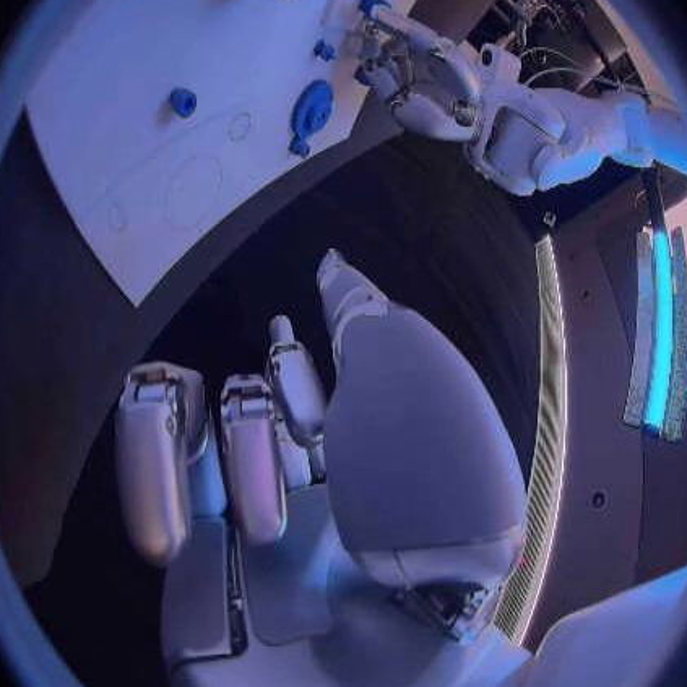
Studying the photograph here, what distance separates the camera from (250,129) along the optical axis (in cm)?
16.3

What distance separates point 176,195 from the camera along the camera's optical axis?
139 mm

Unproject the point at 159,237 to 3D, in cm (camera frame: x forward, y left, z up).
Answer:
(14.9, 16.6, 7.8)

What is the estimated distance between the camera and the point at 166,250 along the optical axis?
0.547ft

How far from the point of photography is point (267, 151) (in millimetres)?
209

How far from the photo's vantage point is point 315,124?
211 millimetres

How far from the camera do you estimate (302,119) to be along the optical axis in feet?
0.65

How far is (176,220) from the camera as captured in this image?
0.16 metres

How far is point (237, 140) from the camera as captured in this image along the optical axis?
0.16 m

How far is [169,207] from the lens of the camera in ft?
0.46
